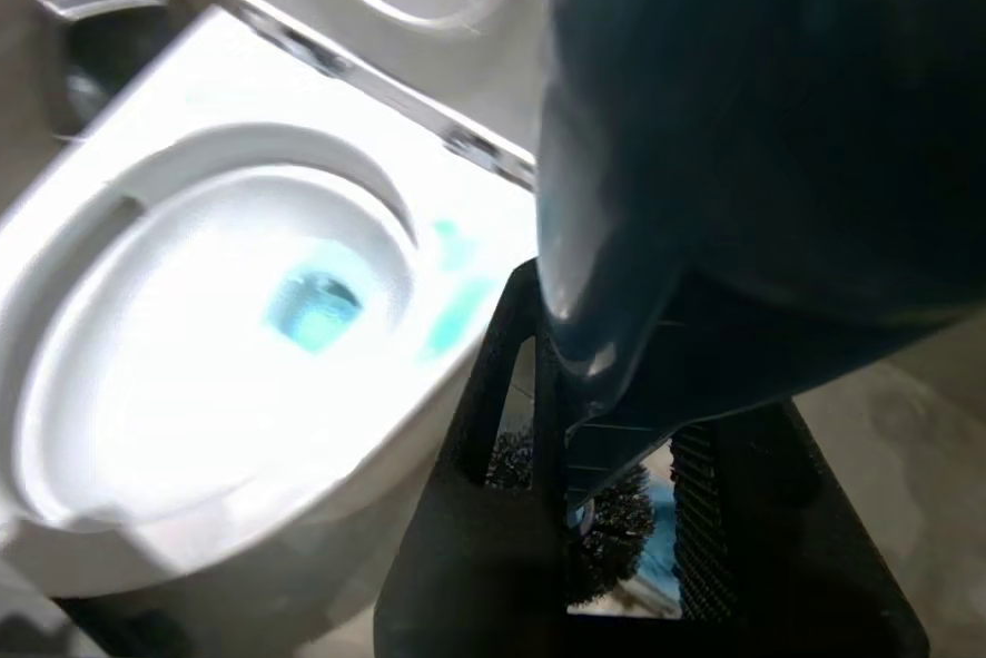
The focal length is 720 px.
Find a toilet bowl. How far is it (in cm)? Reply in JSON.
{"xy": [208, 324], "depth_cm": 71.8}
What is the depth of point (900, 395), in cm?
102.8
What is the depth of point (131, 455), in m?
0.63
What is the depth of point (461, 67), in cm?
56.2
